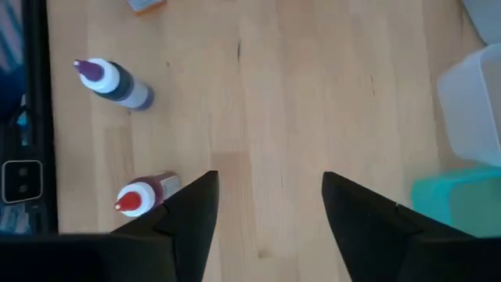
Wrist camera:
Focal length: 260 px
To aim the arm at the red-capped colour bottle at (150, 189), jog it 9.7 centimetres left and 6.2 centimetres down.
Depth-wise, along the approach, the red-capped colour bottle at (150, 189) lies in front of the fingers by 9.6 centimetres.
